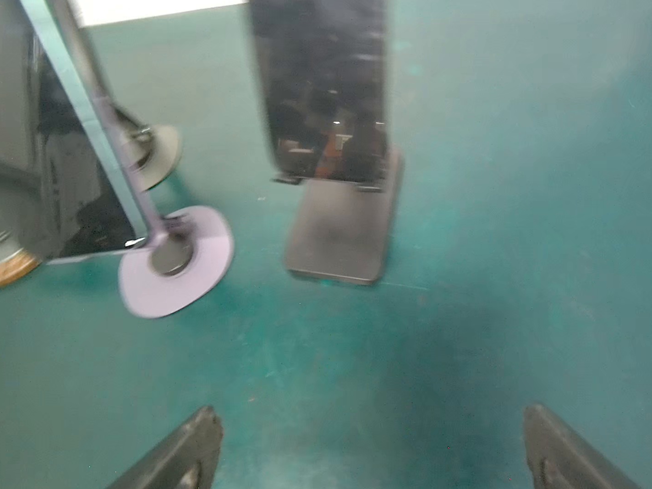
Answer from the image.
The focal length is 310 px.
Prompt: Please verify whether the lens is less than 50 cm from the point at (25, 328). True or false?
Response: True.

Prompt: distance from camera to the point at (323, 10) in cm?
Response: 15.3

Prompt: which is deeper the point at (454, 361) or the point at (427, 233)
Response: point at (427, 233)

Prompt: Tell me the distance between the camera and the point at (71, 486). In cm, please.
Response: 19.4

